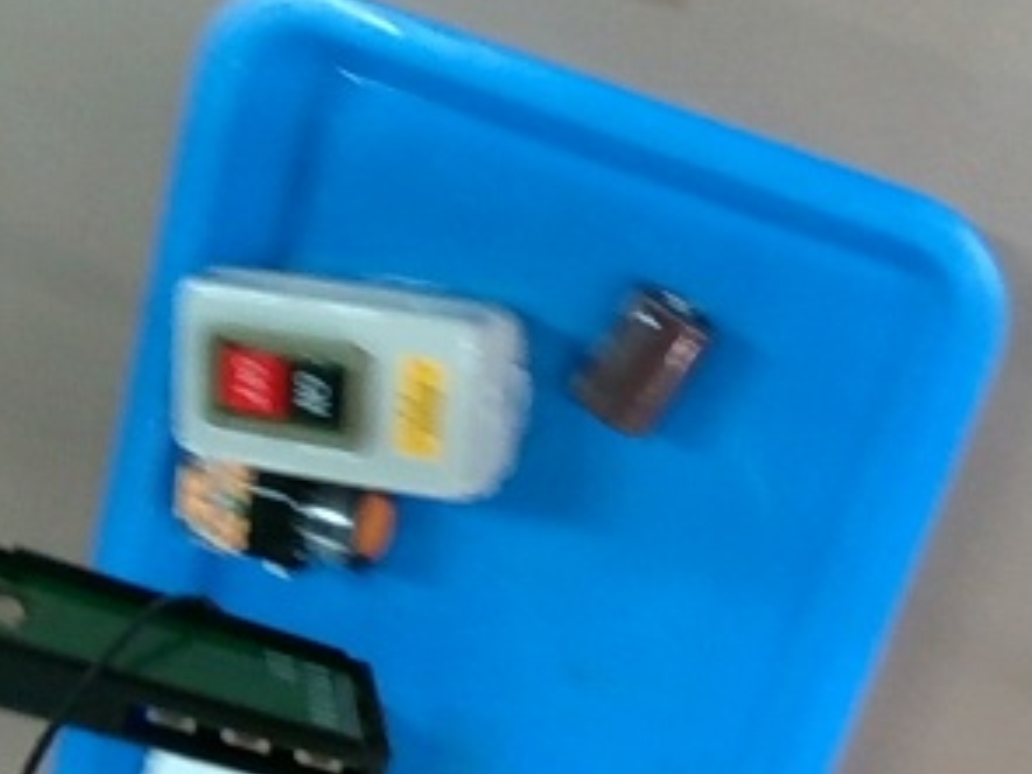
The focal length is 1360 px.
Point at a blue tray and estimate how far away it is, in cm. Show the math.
Pixel: (624, 653)
Edge pixels: (125, 409), (864, 682)
Apparent span = √((864 − 125)² + (682 − 409)²) = 788 px
Real span ≈ 26.2 cm
Distance = focal length × real span ÷ apparent span = 1360 × 26.2 ÷ 788 = 45.2 cm
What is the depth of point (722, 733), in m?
0.479
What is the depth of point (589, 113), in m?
0.404
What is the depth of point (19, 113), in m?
0.464
